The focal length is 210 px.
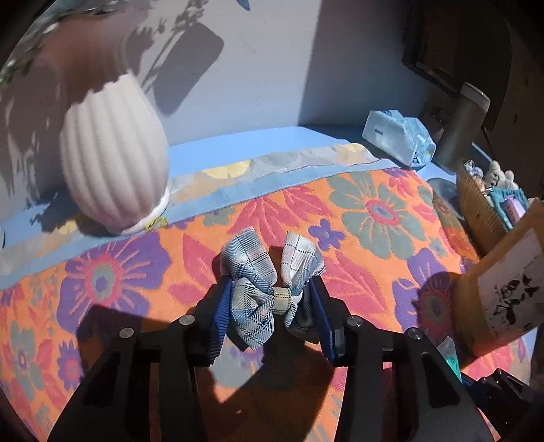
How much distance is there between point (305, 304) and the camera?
0.11 metres

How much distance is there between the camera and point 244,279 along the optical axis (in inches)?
4.37

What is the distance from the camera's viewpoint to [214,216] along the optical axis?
161 millimetres

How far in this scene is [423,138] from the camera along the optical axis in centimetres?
24.3

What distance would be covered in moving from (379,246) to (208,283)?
137 mm

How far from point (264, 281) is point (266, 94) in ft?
0.83

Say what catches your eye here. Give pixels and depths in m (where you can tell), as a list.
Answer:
- blue-and-white plaid fabric bow (263, 275): 0.116 m
- white ribbed vase (112, 167): 0.098 m
- tissue pack (397, 135): 0.233 m
- floral tablecloth (374, 218): 0.177 m
- grey cylinder (462, 126)

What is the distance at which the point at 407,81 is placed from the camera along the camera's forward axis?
0.974ft

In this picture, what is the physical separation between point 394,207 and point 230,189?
0.17 m

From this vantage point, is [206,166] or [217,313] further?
[206,166]

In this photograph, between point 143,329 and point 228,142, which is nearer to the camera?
point 143,329

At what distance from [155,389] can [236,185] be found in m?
0.17

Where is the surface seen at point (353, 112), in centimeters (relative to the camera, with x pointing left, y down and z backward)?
(-15.4, -21.5, -32.5)

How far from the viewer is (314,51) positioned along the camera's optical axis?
0.693 ft

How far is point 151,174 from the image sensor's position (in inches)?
4.92

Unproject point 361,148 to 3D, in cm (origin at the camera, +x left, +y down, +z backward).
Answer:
(-13.7, -11.9, -27.7)

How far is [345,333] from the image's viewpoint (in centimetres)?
7.1

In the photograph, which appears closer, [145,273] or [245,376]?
[245,376]
